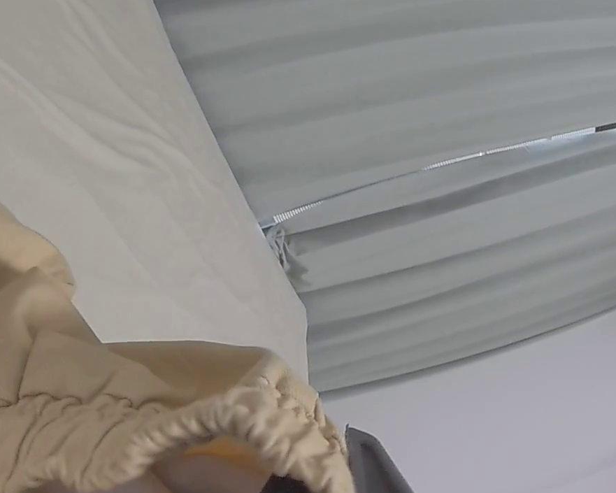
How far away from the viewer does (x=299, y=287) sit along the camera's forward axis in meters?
1.636

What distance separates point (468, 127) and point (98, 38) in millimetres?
1144

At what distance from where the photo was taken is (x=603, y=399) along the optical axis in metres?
1.669

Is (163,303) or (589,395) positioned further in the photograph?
(589,395)

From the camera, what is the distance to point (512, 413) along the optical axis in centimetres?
182.3

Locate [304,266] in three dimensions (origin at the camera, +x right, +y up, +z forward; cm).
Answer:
(-1.6, -8.6, 154.8)

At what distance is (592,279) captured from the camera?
167.3 cm

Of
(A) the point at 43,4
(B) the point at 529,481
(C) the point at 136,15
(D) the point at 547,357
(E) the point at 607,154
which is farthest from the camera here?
(D) the point at 547,357

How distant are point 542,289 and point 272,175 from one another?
1499 mm

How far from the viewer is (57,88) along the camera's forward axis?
0.465 metres

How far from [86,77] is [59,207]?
0.266m

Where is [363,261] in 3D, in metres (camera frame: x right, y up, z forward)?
(0.234, -0.062, 1.529)

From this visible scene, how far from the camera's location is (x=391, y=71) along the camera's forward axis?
1059 mm

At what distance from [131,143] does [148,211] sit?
0.138 meters

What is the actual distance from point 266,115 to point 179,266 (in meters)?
0.653

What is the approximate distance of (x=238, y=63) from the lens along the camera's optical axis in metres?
1.049

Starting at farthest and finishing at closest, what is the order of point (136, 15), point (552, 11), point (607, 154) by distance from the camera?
1. point (607, 154)
2. point (552, 11)
3. point (136, 15)

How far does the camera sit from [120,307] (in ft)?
1.686

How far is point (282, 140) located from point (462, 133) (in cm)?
64.0

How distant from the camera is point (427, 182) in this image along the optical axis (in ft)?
4.294

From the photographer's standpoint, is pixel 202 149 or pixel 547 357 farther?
pixel 547 357

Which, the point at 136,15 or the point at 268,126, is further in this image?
the point at 268,126

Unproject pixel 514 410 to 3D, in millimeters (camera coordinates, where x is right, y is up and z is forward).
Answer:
(1206, -970, 1830)
